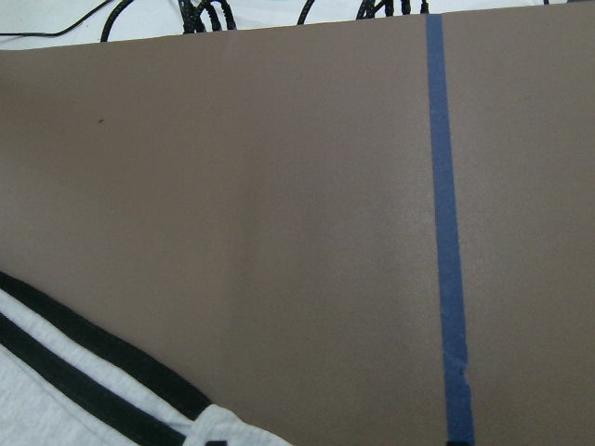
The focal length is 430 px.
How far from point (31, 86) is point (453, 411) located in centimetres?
34.6

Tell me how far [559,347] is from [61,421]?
8.63 inches

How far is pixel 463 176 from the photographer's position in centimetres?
22.3

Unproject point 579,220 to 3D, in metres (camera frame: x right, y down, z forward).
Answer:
(0.132, 0.000, 0.202)

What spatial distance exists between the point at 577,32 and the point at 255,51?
20.1 cm

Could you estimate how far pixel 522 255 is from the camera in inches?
7.81

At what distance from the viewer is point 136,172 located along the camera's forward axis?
0.261m

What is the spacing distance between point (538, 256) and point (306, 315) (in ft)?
0.361

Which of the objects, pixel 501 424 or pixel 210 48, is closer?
pixel 501 424

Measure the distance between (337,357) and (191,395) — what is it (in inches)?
2.66

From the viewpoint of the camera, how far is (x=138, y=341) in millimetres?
209

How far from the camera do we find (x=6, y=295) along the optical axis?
224mm

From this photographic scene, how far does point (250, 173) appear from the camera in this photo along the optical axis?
246mm

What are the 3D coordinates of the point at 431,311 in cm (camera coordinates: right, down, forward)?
(6.0, 4.0, 19.3)

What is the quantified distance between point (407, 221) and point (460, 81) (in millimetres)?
99

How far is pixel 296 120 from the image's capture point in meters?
0.259

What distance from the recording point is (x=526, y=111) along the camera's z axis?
9.27 inches

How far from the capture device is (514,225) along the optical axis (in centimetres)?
20.6

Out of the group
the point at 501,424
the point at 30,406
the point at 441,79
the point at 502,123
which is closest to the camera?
the point at 501,424

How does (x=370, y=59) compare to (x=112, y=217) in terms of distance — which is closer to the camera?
(x=112, y=217)

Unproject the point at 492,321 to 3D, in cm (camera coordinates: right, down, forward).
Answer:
(8.4, 4.3, 18.7)

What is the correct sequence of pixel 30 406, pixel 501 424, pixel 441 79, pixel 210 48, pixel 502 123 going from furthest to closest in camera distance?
1. pixel 210 48
2. pixel 441 79
3. pixel 502 123
4. pixel 30 406
5. pixel 501 424

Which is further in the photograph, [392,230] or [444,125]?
[444,125]
